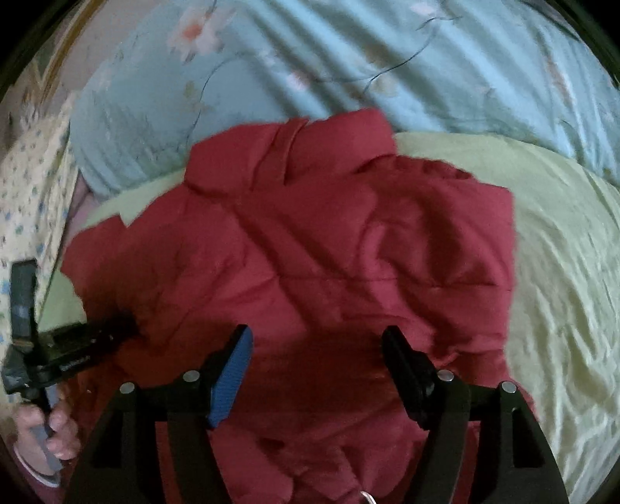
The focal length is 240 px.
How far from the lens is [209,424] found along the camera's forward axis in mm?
56

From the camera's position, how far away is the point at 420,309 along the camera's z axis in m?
0.115

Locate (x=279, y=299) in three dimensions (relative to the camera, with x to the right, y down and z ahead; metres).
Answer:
(-0.020, 0.019, 0.135)

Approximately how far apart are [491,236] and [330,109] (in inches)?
10.19

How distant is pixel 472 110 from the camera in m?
0.205

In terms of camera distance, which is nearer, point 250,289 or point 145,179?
point 250,289

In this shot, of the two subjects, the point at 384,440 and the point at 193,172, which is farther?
the point at 193,172

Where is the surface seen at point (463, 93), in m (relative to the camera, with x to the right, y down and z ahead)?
(0.183, -0.211, 0.193)

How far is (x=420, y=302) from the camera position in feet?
0.376

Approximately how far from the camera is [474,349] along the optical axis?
9.7cm

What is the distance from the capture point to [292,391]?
10.8 centimetres

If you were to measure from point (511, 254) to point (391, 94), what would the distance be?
240 millimetres

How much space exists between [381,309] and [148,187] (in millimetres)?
504

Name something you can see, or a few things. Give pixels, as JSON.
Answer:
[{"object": "patterned pillow", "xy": [27, 185]}]

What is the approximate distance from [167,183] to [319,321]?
1.326 feet

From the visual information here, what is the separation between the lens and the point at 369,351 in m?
0.112

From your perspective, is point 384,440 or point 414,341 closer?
point 384,440

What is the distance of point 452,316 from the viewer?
10.4cm
